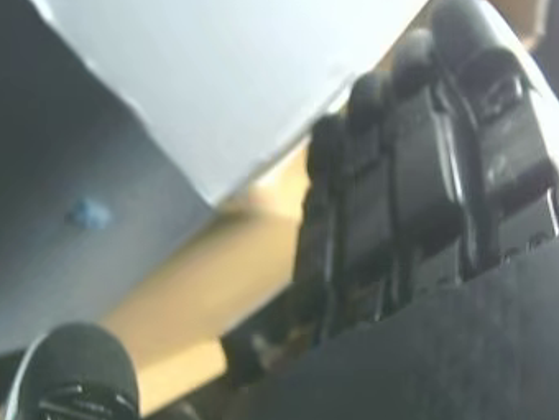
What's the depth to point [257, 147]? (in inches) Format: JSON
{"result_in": 6.3}
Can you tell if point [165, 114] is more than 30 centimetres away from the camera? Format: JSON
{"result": false}
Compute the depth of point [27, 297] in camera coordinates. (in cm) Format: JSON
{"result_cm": 48.5}
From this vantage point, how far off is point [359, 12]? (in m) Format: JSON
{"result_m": 0.148}
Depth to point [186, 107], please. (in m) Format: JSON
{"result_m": 0.169}
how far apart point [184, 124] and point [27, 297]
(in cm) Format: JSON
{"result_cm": 37.9}
